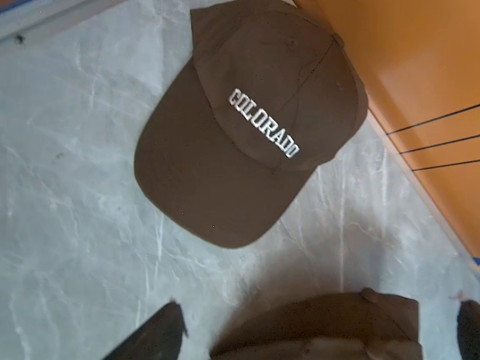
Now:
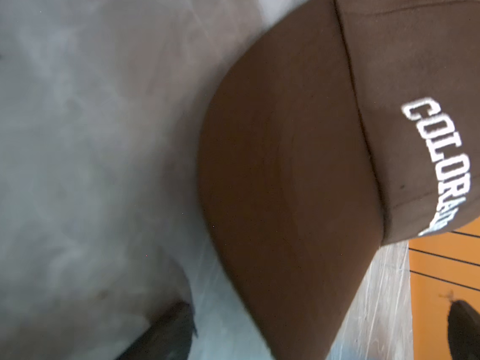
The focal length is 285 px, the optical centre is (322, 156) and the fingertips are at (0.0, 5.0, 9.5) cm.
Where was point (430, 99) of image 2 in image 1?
[236, 89]
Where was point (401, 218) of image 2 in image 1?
[262, 156]
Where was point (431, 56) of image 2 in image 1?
[232, 68]
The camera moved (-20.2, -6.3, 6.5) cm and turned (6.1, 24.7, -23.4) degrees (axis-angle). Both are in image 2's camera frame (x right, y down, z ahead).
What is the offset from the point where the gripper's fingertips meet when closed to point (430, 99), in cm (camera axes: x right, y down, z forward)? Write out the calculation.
Same point in image 1: (236, 89)
Lens distortion: small
Corrected for the turn = (236, 89) rotated by (-6.1, -24.7, 23.4) degrees = (119, 45)
Parallax in x = 119 − 430 = -311 px
Pixels from centre = 119 − 322 = -203 px
Depth = (focal length × move right − pixels from centre × move ahead) / parallax = (285 × (-20.2) − (-203) × 6.5) / (-311) = (-5757 − (-1319.5)) / (-311) = -4437.5 / (-311) = 14.3 cm
Right of the camera ≈ 5.4 cm
Down from the camera ≈ -2.7 cm
From the fingertips = (right, down, depth) − fingertips = (5.4, -2.7, 14.3) − (0.0, 5.0, 9.5) = (5.4, -7.7, 4.8) cm
Is that point where the fingertips would close? no
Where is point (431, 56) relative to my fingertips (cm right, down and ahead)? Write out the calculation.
Same point in image 1: (232, 68)
Lens distortion: small
Corrected for the turn = (232, 68) rotated by (-6.1, -24.7, 23.4) degrees = (126, 22)
Parallax in x = 126 − 431 = -305 px
Pixels from centre = 126 − 322 = -196 px
Depth = (focal length × move right − pixels from centre × move ahead) / parallax = (285 × (-20.2) − (-196) × 6.5) / (-305) = (-5757 − (-1274)) / (-305) = -4483 / (-305) = 14.7 cm
Right of the camera ≈ 5.7 cm
Down from the camera ≈ -4.8 cm
From the fingertips = (right, down, depth) − fingertips = (5.7, -4.8, 14.7) − (0.0, 5.0, 9.5) = (5.7, -9.8, 5.2) cm
Is that point where the fingertips would close? no
